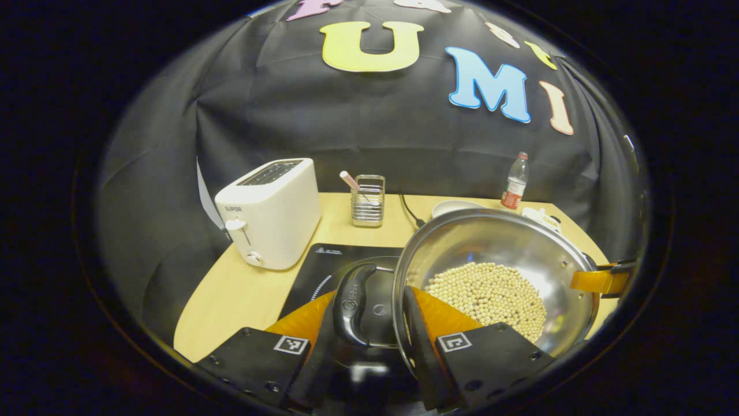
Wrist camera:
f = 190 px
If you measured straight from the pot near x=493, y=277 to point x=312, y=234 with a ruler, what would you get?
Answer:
38.5 cm.
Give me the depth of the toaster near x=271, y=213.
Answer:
25.2 cm.
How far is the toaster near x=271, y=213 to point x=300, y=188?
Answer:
10.6 cm.
